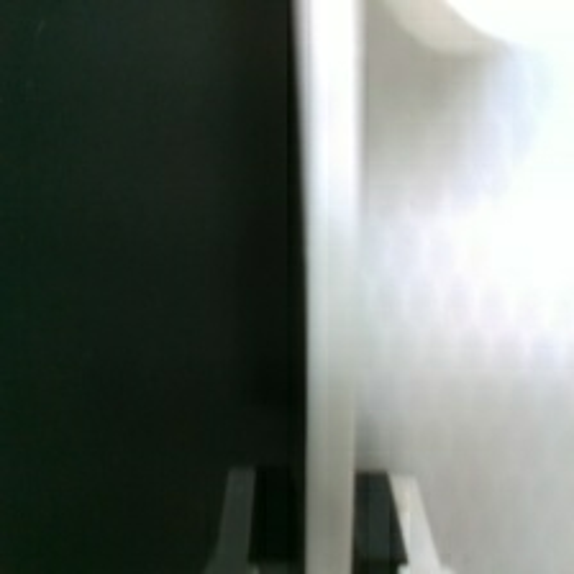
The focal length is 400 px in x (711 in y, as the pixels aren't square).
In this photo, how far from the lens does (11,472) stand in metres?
0.116
